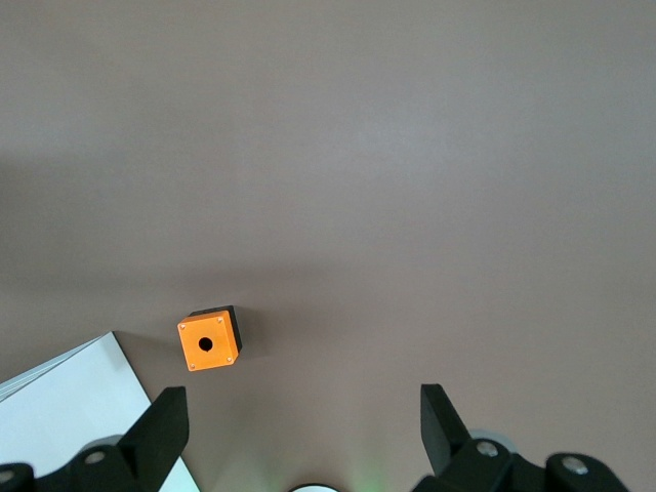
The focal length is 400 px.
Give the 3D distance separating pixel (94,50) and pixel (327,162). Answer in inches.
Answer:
It comes to 15.5 in.
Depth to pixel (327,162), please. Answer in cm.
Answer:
Roughly 61.9 cm from the viewpoint.
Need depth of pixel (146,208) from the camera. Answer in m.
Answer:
0.633 m from the camera.
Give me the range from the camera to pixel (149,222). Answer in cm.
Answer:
I'd estimate 63.6 cm.
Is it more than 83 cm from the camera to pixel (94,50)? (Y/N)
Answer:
N.
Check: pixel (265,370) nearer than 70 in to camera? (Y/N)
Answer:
Y.
